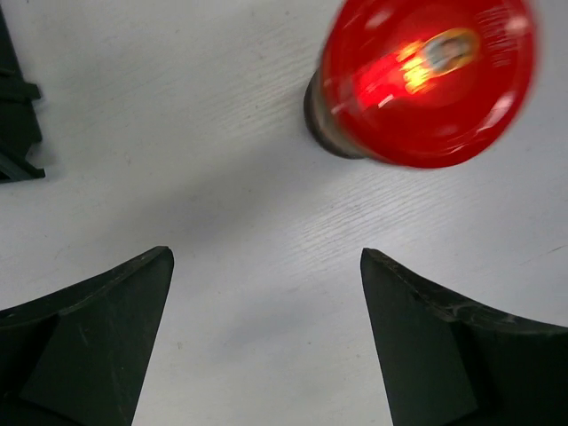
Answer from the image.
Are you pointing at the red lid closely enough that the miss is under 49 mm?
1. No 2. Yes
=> 1
